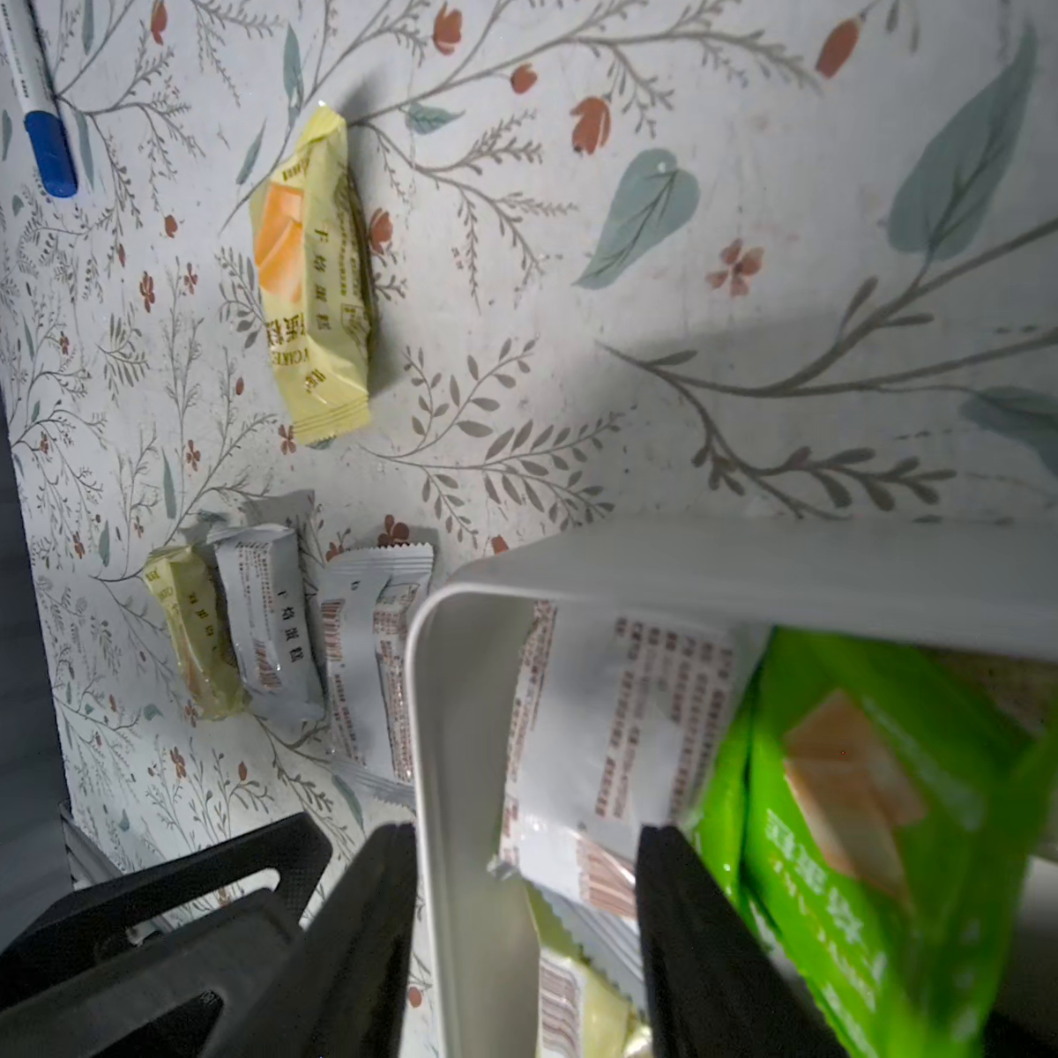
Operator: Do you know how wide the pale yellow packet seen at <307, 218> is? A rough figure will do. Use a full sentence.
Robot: From the image, the width of the pale yellow packet seen at <307, 218> is estimated at 3 cm.
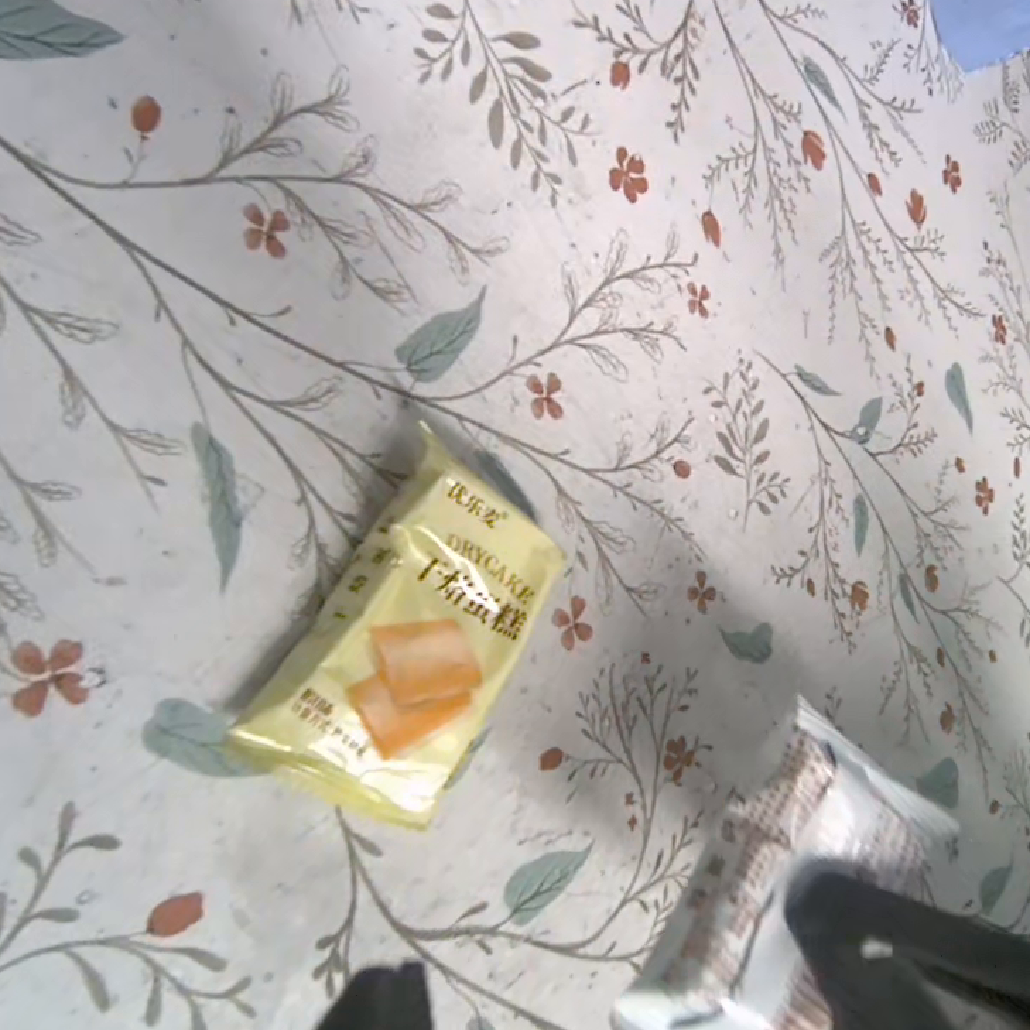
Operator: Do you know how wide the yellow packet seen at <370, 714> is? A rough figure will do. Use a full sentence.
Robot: From the image, the width of the yellow packet seen at <370, 714> is estimated at 5 cm.
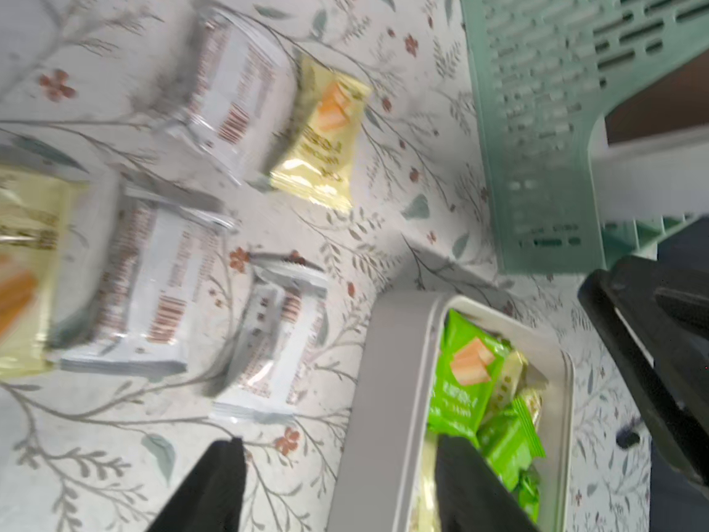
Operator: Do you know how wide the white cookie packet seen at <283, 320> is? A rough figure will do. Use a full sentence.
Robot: From the image, the width of the white cookie packet seen at <283, 320> is estimated at 4 cm.
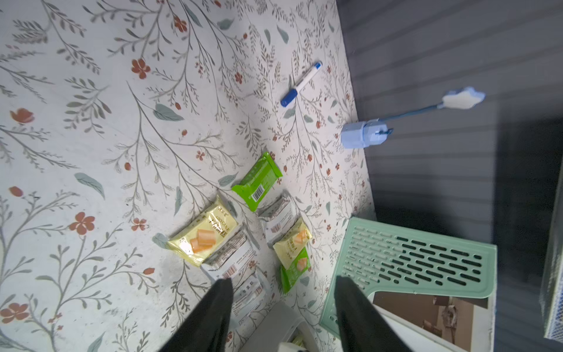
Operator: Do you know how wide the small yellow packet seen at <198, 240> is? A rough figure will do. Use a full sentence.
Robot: From the image, the width of the small yellow packet seen at <198, 240> is estimated at 5 cm.
